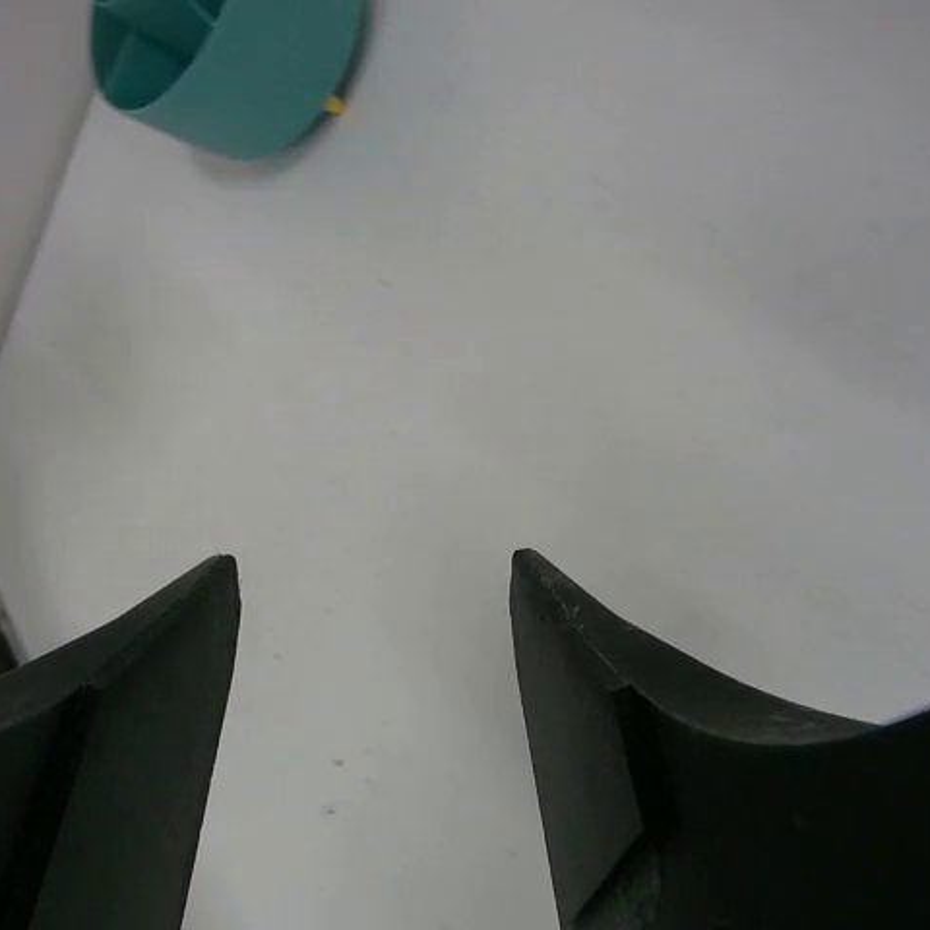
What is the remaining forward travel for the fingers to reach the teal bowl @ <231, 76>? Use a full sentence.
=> Measured along the approach axis, the fingertips are short of the teal bowl @ <231, 76> by 12.3 inches.
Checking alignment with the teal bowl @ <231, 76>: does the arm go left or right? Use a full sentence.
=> With the gripper as reference, the teal bowl @ <231, 76> sits to the left.
